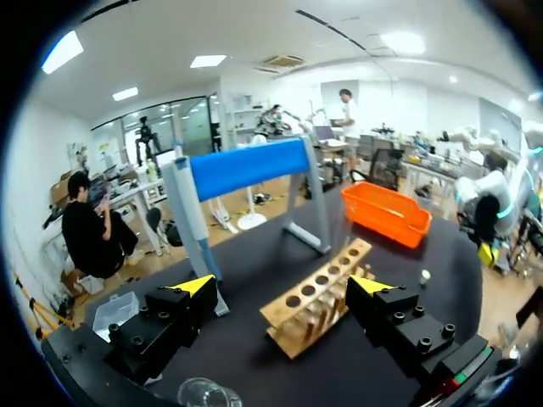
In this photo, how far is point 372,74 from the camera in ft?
10.223

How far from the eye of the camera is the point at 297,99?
496.5 cm

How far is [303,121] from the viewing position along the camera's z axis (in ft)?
8.562

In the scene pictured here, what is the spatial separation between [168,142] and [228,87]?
2404 mm

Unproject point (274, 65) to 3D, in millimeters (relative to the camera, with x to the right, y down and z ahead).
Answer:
(-141, -3541, 3281)

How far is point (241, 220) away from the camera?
2.028 metres

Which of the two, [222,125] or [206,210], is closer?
[206,210]

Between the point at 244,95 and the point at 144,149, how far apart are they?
9.995 feet

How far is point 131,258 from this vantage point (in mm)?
1206

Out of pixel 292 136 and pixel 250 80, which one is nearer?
pixel 292 136

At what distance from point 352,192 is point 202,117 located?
5798mm

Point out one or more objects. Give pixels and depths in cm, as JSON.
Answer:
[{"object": "pipette", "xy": [188, 211], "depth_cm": 22.7}]

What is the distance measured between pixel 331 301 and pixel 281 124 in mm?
3083

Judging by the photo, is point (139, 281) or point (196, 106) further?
point (196, 106)

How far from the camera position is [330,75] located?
12.632 ft

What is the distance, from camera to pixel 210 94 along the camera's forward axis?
421.4 cm

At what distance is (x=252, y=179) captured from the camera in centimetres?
30.6

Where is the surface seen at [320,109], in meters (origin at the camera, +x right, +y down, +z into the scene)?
(0.778, -2.001, 3.048)
